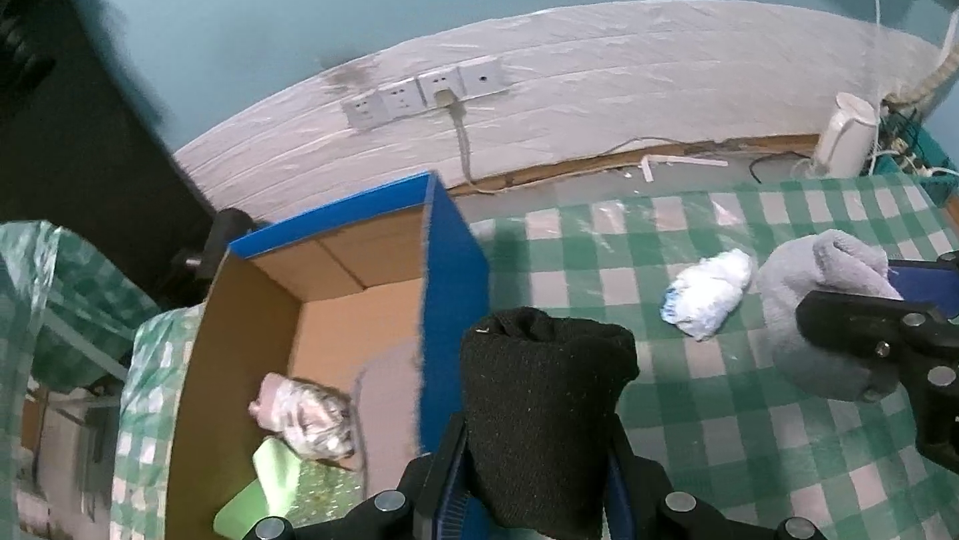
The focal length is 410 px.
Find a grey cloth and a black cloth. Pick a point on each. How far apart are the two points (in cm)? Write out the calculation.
Grey cloth: at (829, 260), depth ≈ 10.5 cm
Black cloth: at (543, 381), depth ≈ 9.9 cm
Gap in the image plane ≈ 9.8 cm
Depth gap = 10.5 - 9.9 = 0.6 cm
Straight-line distance = sqrt(gap in the image plane^2 + depth gap^2) = sqrt(9.8^2 + 0.6^2) = 9.8 cm
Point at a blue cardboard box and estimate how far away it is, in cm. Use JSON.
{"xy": [317, 293], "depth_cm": 37.1}
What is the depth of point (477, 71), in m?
0.697
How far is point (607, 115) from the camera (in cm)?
82.0
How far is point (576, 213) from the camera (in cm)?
36.6
